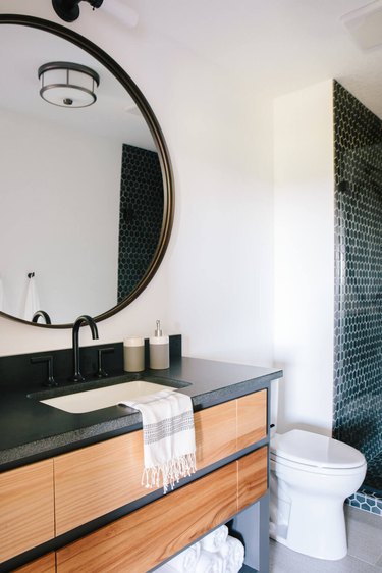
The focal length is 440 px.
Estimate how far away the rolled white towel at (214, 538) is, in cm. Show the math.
Opposite edges: (202, 548), (228, 529)
Physical span ≈ 12.8 cm
Apparent span = √((228 − 202)² + (548 − 529)²) = 32 px
Distance from the camera = focal length × physical span / apparent span = 440 × 12.8 / 32 = 176.0 cm
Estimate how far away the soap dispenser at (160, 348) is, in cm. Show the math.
Opposite edges: (158, 320), (159, 370)
Physical span ≈ 21.4 cm
Apparent span = √((159 − 158)² + (370 − 320)²) = 50 px
Distance from the camera = focal length × physical span / apparent span = 440 × 21.4 / 50 = 188.3 cm
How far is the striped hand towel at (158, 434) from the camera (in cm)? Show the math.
Opposite edges: (147, 395), (172, 488)
Physical span ≈ 27.6 cm
Apparent span = √((172 − 147)² + (488 − 395)²) = 96 px
Distance from the camera = focal length × physical span / apparent span = 440 × 27.6 / 96 = 126.5 cm
